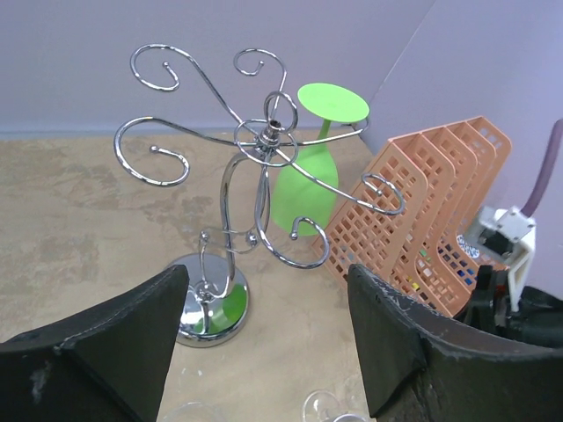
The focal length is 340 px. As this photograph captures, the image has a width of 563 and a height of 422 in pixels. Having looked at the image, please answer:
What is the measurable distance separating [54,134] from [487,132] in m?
0.812

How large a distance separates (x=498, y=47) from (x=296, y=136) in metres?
0.472

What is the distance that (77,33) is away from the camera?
1.727 feet

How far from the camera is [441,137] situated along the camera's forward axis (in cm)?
57.3

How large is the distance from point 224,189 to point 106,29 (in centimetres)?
38.2

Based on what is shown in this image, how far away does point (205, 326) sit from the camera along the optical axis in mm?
479

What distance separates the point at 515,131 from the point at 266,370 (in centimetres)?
67.4

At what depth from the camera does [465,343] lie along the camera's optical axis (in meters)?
0.066

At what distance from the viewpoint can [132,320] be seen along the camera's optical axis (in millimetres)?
93

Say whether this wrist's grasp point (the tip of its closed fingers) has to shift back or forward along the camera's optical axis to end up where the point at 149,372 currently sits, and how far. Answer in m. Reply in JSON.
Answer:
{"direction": "back", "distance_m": 0.044}

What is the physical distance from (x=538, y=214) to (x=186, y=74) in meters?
0.762

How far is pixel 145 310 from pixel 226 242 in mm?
298

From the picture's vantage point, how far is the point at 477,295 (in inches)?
11.21

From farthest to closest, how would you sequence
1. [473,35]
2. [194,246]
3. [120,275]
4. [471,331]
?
[473,35] → [194,246] → [120,275] → [471,331]

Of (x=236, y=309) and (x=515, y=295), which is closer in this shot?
(x=515, y=295)

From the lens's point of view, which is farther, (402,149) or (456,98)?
(456,98)

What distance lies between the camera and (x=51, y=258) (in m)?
0.479

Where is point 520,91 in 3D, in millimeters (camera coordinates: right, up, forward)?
(473, 247, 683)

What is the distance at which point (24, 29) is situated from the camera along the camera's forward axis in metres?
0.493

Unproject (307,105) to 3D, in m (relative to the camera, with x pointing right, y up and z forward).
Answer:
(0.021, 0.106, 0.333)

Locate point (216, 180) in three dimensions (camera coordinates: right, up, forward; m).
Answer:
(-0.138, 0.067, 0.686)

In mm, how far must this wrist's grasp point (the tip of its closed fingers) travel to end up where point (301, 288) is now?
465

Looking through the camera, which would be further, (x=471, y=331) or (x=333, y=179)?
(x=333, y=179)

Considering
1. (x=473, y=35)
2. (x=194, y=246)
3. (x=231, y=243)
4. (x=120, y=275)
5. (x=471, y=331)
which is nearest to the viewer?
(x=471, y=331)

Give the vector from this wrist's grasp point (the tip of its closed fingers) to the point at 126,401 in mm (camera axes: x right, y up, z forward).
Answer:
(-34, -25, -59)

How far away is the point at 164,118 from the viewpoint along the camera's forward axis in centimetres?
72.3

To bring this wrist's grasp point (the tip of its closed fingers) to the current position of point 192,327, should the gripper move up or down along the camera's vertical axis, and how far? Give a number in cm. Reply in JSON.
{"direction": "down", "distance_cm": 13.2}
